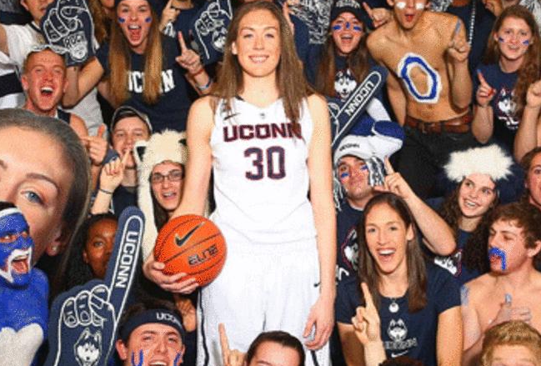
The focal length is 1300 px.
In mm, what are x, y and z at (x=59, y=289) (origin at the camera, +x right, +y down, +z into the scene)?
(-838, 424, 5197)

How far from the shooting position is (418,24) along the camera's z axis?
651 cm

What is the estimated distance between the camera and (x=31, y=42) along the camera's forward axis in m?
6.31

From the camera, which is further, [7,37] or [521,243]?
[7,37]

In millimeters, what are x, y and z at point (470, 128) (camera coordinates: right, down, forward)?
(977, -265, 6346)

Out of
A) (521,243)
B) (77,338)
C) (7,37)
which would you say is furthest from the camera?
(7,37)

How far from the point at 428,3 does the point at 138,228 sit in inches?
107

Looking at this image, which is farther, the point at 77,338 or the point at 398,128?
the point at 398,128

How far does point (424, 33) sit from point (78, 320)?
112 inches

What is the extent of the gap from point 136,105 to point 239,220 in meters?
1.84

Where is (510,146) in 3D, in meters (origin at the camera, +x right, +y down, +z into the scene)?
(1.15, -0.18, 6.24)

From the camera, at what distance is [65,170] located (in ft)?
17.4

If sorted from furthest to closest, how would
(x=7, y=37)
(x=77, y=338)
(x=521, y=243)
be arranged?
(x=7, y=37) → (x=521, y=243) → (x=77, y=338)

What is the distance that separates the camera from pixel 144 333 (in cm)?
439

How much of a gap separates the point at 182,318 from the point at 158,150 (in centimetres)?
92

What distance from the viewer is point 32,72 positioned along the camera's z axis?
5.73 metres

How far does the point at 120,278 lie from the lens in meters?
4.35

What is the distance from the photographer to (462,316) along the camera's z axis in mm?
4925

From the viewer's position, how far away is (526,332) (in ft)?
14.3

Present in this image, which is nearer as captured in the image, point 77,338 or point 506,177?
point 77,338

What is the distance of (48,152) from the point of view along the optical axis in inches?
209

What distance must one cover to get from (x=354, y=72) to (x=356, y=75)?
0.05 feet

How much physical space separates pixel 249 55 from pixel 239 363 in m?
1.07
